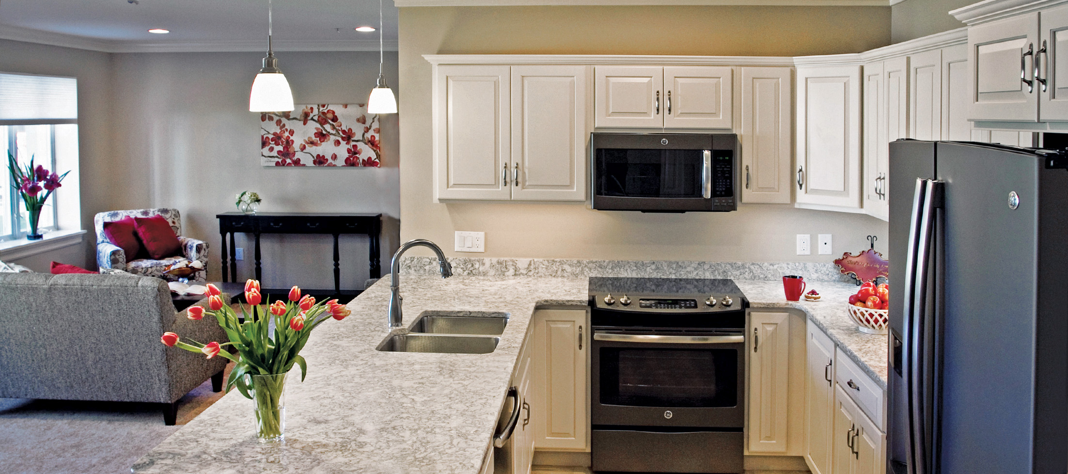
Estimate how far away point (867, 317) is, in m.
2.857
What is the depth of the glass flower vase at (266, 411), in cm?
177.2
